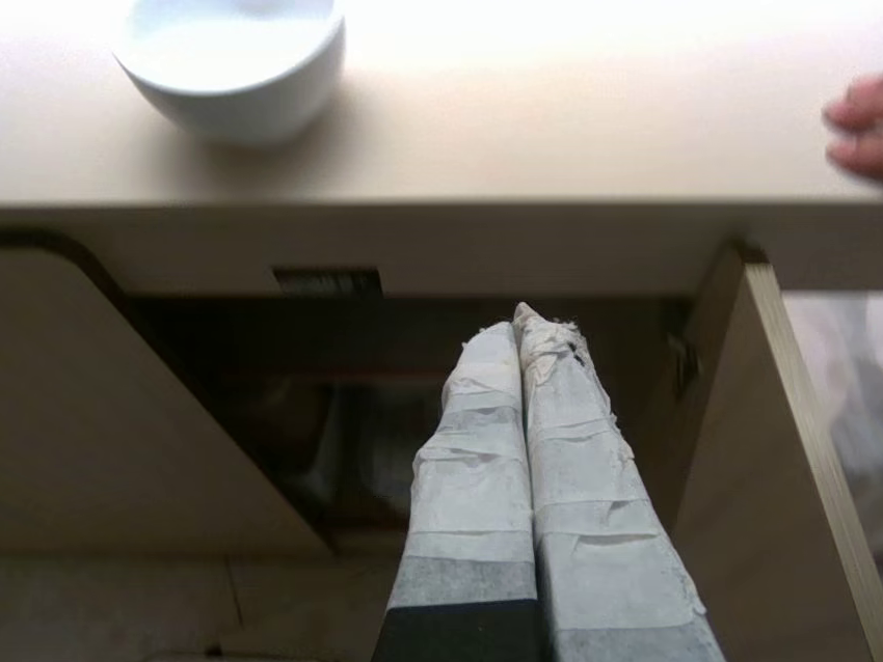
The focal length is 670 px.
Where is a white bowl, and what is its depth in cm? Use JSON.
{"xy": [233, 60], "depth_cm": 36.6}
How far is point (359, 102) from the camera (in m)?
0.383
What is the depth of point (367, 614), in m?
1.145
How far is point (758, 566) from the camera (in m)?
0.381
